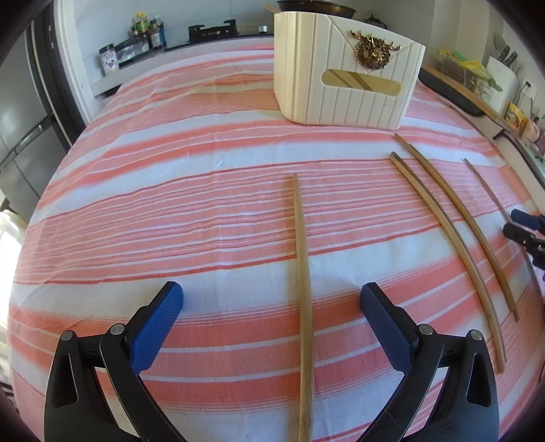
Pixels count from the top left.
Input: Between pixel (383, 132) and pixel (417, 99), what's closest to the camera?
Output: Pixel (383, 132).
Input: What's the z-distance of pixel (279, 168) from the camera? Roughly is fine. Say it as you would aloud.
Output: Six inches.
Input: Which is closest to the camera between pixel (152, 115) and pixel (259, 187)?
Output: Pixel (259, 187).
Input: How far away does pixel (331, 110) sit from the point where this was shot? Roughly is fine. Say it as you would aloud.
Output: Eight inches.
Input: what is distance of pixel (218, 162) to the camera
Roughly is fine. Say it as you would aloud.
Output: Seven inches.
